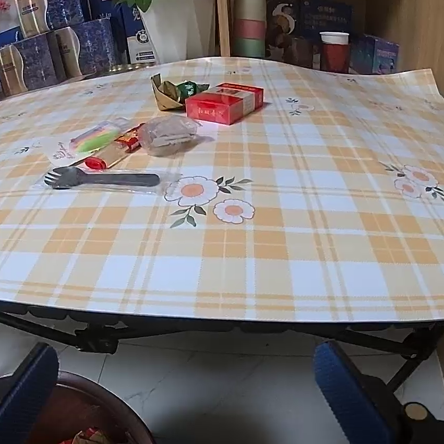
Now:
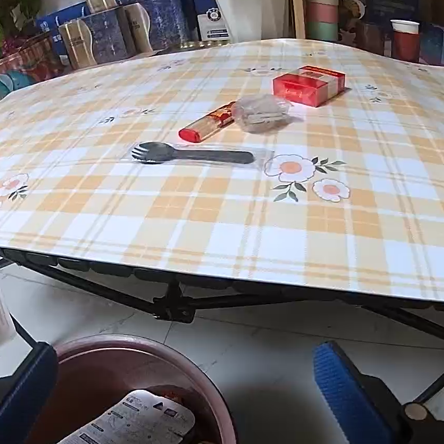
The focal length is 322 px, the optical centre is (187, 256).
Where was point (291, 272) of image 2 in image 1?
[181, 304]
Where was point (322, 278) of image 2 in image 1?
[215, 308]
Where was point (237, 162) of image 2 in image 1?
[141, 185]
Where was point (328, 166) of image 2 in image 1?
[233, 186]
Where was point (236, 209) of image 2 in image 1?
[129, 239]
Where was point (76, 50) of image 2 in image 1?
[8, 77]
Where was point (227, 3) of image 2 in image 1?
[153, 24]
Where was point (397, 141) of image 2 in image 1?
[314, 153]
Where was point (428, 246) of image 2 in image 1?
[341, 262]
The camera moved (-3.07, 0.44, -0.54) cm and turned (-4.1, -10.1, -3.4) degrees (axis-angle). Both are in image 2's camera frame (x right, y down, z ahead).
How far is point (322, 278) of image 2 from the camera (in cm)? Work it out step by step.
In image 1: (215, 308)
Lens distortion: too large to triangulate
Depth ≈ 15.7 cm
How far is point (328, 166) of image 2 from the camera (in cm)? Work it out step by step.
In image 1: (233, 186)
Lens distortion: too large to triangulate
Depth ≈ 22.3 cm
